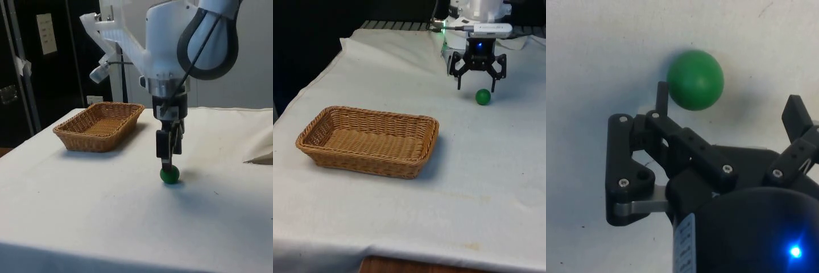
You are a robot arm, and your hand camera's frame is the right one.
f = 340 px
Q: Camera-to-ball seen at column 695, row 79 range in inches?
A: About 9.0 in
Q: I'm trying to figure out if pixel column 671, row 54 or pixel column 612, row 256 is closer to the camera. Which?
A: Pixel column 671, row 54
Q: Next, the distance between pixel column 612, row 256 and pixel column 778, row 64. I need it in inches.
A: About 12.3 in
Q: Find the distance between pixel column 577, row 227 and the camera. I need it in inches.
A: About 15.7 in
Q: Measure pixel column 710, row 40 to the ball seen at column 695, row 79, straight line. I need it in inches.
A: About 1.8 in
